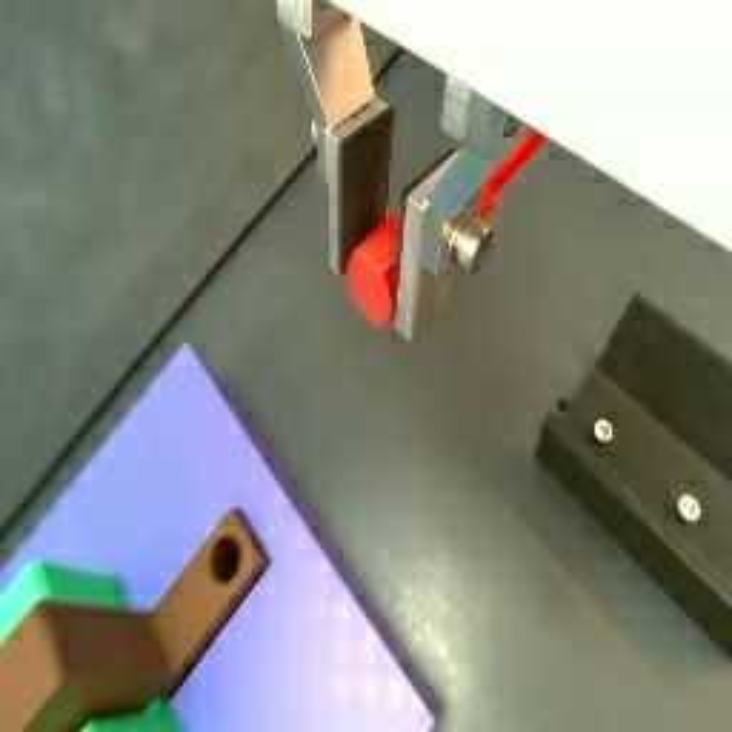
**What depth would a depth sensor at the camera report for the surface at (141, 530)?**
0.270 m

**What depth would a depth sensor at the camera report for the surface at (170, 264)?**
0.377 m

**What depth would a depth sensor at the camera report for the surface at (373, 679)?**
0.212 m

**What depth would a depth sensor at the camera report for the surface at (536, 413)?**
0.286 m

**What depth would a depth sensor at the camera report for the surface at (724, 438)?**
0.238 m

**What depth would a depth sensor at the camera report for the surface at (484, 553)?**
0.267 m

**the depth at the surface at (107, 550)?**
0.272 m

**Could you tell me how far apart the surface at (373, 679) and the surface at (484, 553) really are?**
0.092 m

